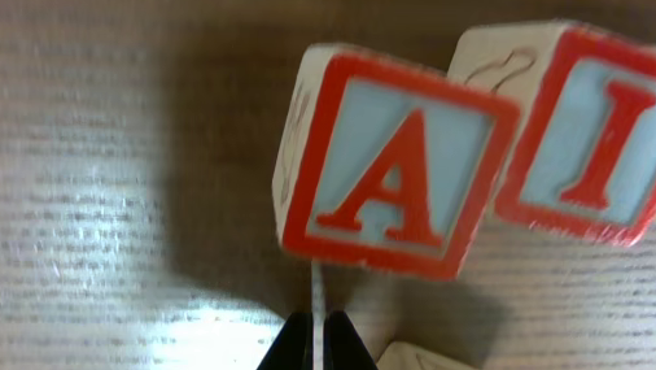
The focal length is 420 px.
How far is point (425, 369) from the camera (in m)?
0.10
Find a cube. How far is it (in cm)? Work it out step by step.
Position in the image: (397, 139)
Edges: (365, 265), (415, 66)
Span in pixels = √((415 - 365)² + (265 - 66)²) = 205 px
Actual span ≈ 3.0 cm
Depth = focal length · actual span / span in pixels = 420 · 3.0 / 205 = 6.1 cm
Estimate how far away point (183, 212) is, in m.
0.09
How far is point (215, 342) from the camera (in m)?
0.10
